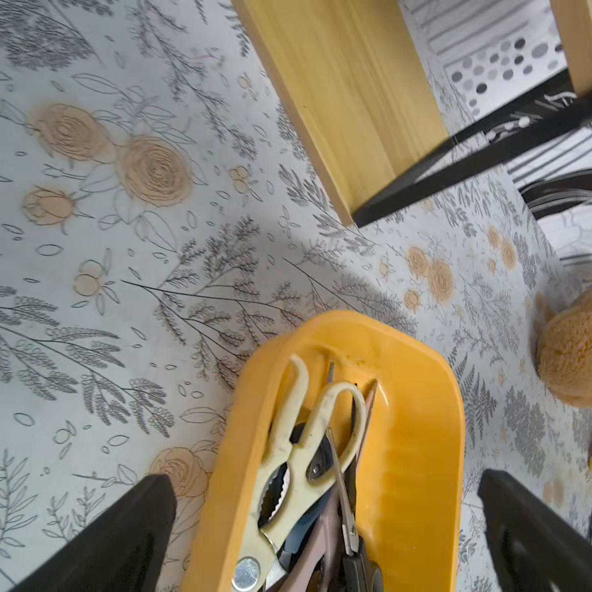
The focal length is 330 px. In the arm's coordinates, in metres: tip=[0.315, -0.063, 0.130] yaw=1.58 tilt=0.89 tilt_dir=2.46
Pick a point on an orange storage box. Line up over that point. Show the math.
Orange storage box: pixel (414, 449)
Going straight down, the gripper lands at: (189, 424)
Offset right in the picture ≈ 0.159 m
Offset up in the picture ≈ -0.029 m
Picture right, in the arm's axes = (cos(yaw), sin(yaw)) = (cos(1.58), sin(1.58)) = (-0.009, 1.000)
Picture up, in the arm's axes = (-sin(yaw), cos(yaw)) = (-1.000, -0.009)
Move = offset right × picture right + offset up × picture up = 0.159 × (-0.009, 1.000) + (-0.029) × (-1.000, -0.009) = (0.028, 0.159) m
Goal = tip + move = (0.315, -0.063) + (0.028, 0.159) = (0.343, 0.096) m
Length of the move = √(0.028² + 0.159²) = 0.161 m
Lined up already (within 0.02 m)? 0.161 ≥ 0.02, so no
